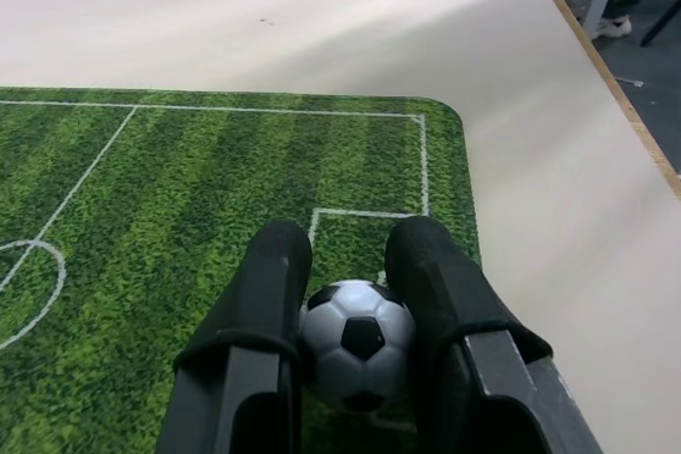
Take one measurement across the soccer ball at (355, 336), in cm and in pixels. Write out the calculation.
True span ~ 2.1 cm
Opposite edges: (344, 408), (364, 281)
Apparent span = sqrt((364 - 344)**2 + (408 - 281)**2) = 129 px
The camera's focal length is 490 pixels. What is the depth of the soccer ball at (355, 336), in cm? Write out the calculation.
Depth = focal length * true span / apparent span = 490 * 2.1 / 129 = 8.0 cm
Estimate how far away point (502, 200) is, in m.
0.139
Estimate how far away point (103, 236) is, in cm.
14.1
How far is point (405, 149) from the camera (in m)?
0.158
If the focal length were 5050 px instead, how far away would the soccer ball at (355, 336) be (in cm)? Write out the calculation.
Depth = focal length * true span / apparent span = 5050 * 2.1 / 129 = 82.2 cm
